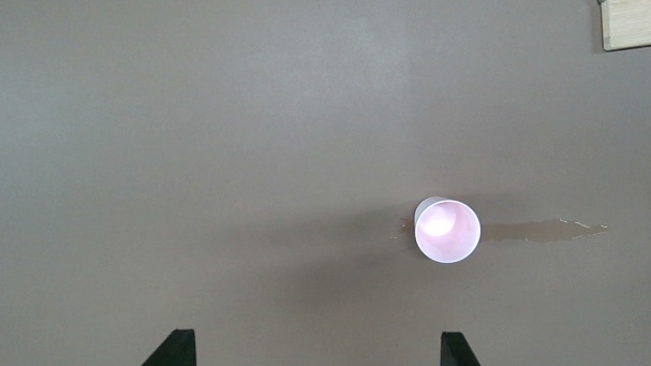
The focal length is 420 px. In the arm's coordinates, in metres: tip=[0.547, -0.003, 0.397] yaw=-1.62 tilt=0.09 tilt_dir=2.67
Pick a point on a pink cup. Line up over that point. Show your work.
Pink cup: pixel (446, 224)
Going straight down, the gripper lands at: (349, 179)
Gap right in the picture ~ 0.128 m
Gap up in the picture ~ -0.059 m
Picture right, in the arm's axes = (cos(yaw), sin(yaw)) = (cos(-1.62), sin(-1.62)) = (-0.049, -0.999)
Picture up, in the arm's axes = (-sin(yaw), cos(yaw)) = (0.999, -0.049)
Move = gap right * picture right + gap up * picture up = 0.128 * (-0.049, -0.999) + (-0.059) * (0.999, -0.049) = (-0.065, -0.125) m
Goal = tip + move = (0.547, -0.003) + (-0.065, -0.125) = (0.482, -0.128) m
Distance to move = sqrt((-0.065)**2 + (-0.125)**2) = 0.141 m
Lined up before the move (within 0.02 m)? 0.141 >= 0.02, so no
